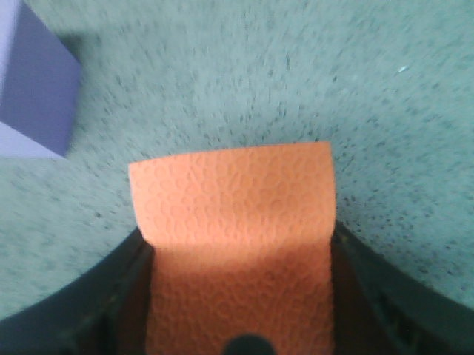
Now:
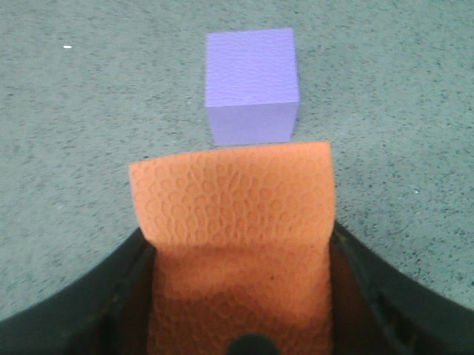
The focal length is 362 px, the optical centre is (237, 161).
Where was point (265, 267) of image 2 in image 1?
moved
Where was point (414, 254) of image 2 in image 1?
hidden
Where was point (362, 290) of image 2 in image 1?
on the gripper
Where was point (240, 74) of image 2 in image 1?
out of view
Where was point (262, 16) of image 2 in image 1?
out of view
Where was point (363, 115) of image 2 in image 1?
[168, 130]
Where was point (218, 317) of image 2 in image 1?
moved
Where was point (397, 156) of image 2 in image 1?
hidden
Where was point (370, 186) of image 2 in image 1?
hidden
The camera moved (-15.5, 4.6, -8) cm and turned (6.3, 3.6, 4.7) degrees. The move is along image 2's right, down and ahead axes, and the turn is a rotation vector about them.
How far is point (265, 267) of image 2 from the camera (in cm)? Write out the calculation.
In image 1: it moved, so can't triangulate
Depth by eye ≈ 10.1 cm
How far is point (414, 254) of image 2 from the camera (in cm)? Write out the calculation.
In image 1: hidden, so can't triangulate
Depth by eye ≈ 24.8 cm
